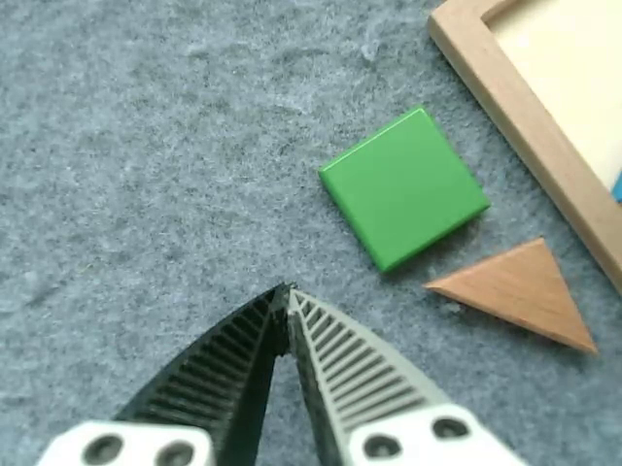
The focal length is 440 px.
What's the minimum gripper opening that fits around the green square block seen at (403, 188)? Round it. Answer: That'd be about 3 centimetres.
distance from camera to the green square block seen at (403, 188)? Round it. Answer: I'd say 12 centimetres.
